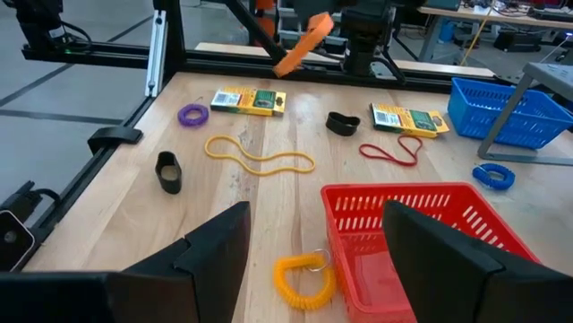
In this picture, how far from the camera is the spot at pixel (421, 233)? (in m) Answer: 0.079 m
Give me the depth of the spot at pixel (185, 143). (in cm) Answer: 38.9 cm
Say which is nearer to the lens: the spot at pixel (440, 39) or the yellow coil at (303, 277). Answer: the yellow coil at (303, 277)
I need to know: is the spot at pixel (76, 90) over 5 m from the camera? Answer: no
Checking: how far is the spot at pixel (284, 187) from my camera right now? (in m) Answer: 0.341 m
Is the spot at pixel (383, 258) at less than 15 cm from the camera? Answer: no
